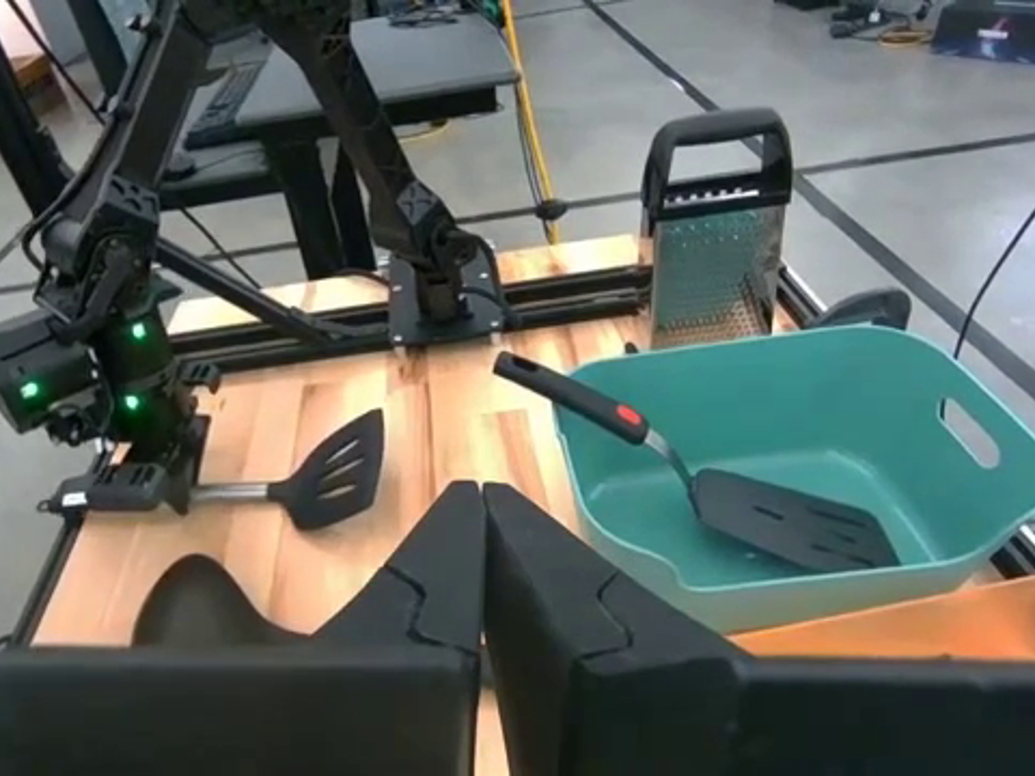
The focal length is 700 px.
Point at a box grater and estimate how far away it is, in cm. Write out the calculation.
Location: (714, 216)
Opposite edges: (641, 228), (781, 228)
Apparent size = 781 - 641 = 140 px
True size ≈ 11.8 cm
Distance from the camera = focal length × true size / apparent size = 700 × 11.8 / 140 = 59.0 cm
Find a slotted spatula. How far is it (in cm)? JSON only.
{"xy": [813, 531], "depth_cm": 50.0}
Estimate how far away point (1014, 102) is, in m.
3.087
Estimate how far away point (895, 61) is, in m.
3.694
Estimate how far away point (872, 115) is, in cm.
321.1
